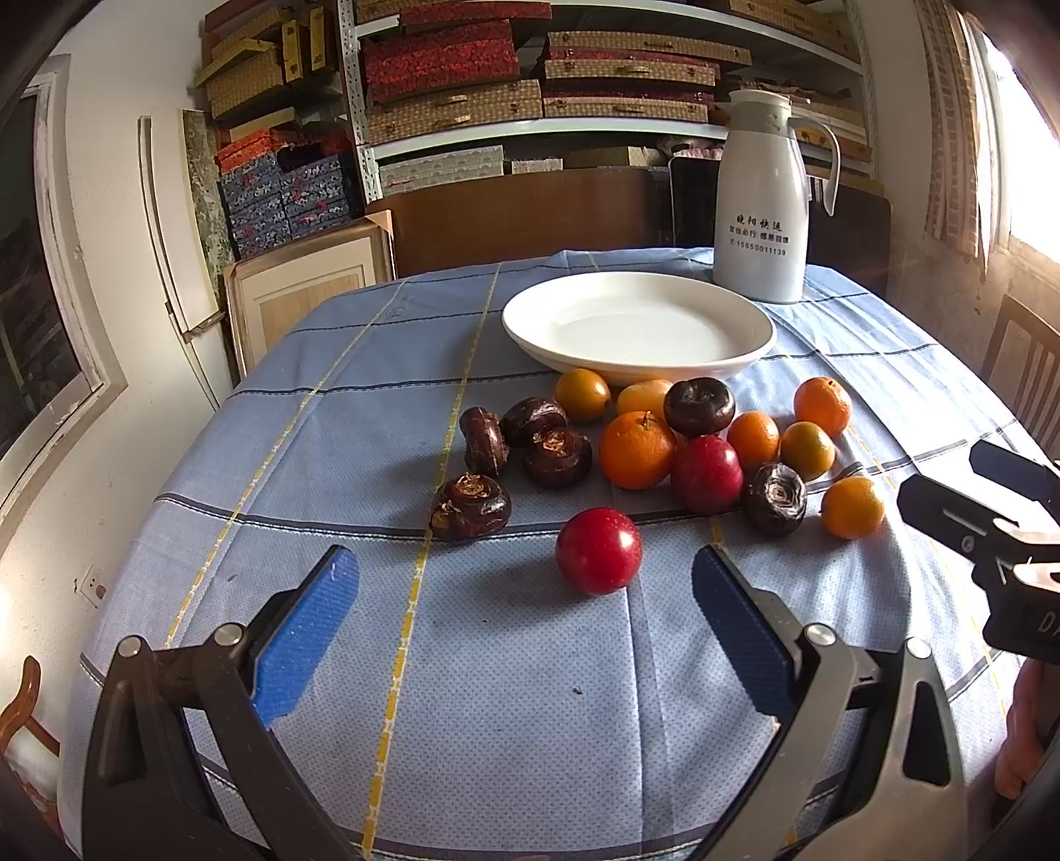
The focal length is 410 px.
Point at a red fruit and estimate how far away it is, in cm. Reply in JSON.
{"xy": [598, 550], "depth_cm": 16.3}
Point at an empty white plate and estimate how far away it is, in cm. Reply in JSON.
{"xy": [636, 325], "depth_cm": 39.5}
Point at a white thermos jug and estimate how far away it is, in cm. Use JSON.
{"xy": [762, 199], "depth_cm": 38.6}
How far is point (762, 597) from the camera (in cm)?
7.6
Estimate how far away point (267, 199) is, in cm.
105.8
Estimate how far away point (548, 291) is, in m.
0.433
